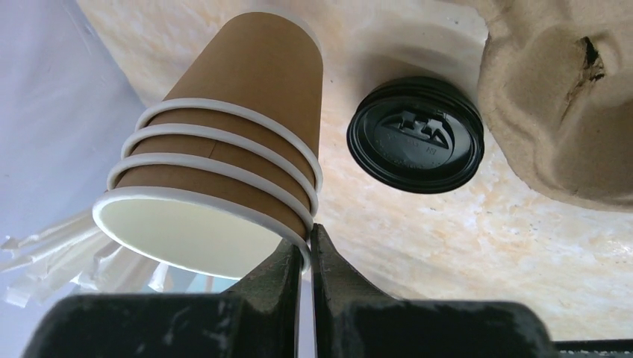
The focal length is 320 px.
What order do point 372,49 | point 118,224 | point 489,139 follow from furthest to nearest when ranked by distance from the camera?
point 489,139 > point 372,49 > point 118,224

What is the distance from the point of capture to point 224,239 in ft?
0.51

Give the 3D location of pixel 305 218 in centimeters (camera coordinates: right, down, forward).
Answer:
(-0.4, 1.4, 12.3)

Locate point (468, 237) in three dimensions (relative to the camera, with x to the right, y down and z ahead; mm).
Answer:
(173, 65, 368)

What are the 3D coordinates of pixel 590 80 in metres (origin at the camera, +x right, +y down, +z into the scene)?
(0.113, -0.042, 0.131)

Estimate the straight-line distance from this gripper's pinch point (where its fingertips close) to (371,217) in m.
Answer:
0.30

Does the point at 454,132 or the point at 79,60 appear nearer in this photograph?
the point at 454,132

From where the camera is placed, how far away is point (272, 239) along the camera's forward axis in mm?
152

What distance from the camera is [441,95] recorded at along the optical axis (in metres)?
0.20

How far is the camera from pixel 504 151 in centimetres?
13.3

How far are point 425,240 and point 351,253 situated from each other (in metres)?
0.20

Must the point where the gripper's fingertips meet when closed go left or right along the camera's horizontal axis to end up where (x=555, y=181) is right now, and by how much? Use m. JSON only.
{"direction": "right", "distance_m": 0.107}

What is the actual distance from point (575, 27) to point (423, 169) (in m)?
0.15

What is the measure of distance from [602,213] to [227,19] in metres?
0.33

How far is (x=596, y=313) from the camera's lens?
15.36 inches

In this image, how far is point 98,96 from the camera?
0.39 metres

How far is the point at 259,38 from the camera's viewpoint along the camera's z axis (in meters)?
0.14

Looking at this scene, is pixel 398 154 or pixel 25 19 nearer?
pixel 398 154

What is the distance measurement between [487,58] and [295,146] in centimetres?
7.4

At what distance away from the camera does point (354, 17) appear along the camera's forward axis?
0.20 m

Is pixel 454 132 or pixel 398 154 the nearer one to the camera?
pixel 454 132

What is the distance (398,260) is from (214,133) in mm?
475

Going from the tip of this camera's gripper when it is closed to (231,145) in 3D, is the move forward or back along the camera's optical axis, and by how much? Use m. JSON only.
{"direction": "back", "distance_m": 0.038}

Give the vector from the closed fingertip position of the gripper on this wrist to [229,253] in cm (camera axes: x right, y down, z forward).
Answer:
(-3.9, 1.5, 0.9)

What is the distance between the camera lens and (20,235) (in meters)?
0.36

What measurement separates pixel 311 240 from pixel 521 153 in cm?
9.2

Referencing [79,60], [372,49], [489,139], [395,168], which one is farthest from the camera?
[79,60]
